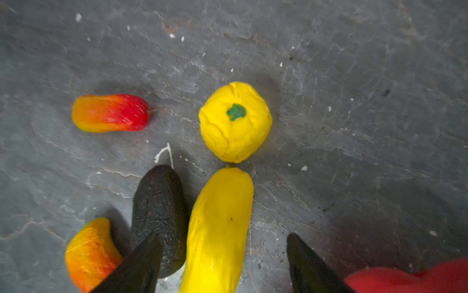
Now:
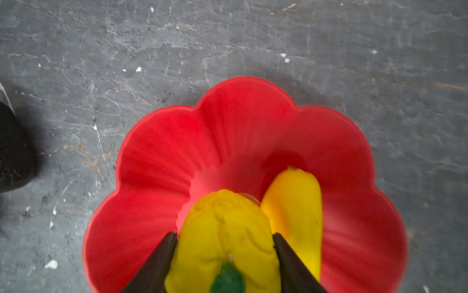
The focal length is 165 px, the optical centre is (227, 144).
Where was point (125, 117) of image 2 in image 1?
[280, 215]
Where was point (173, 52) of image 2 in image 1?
[345, 160]
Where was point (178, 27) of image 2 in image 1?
[354, 134]
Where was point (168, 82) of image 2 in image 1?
[332, 191]
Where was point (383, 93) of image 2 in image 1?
out of view
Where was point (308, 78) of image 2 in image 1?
out of view
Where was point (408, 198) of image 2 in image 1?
out of view
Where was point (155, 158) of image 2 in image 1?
out of view
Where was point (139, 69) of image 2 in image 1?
[304, 168]
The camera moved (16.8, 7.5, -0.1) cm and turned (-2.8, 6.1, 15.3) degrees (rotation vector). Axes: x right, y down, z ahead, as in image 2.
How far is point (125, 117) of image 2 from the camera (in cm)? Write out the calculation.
Match in image 1: (280, 215)
Lens distortion: small, but non-square pixels can throw off triangulation
Depth by eye: about 18.4 cm
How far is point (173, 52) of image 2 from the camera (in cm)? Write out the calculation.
Match in image 1: (345, 160)
Lens distortion: small, but non-square pixels can throw off triangulation
Depth by eye: about 18.9 cm
